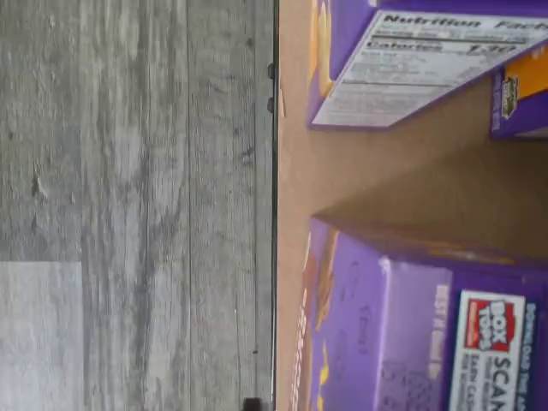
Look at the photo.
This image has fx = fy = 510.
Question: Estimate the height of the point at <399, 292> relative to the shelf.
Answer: 201 millimetres

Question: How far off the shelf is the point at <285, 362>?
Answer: 0 millimetres

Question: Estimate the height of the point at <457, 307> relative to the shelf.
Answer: 202 millimetres

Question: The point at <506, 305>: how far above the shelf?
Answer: 202 millimetres

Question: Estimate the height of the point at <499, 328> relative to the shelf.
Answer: 202 millimetres

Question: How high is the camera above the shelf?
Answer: 302 millimetres

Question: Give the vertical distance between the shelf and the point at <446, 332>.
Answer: 202 millimetres

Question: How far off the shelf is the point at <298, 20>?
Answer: 0 millimetres

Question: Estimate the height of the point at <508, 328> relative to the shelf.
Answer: 202 millimetres

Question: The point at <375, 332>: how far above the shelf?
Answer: 198 millimetres

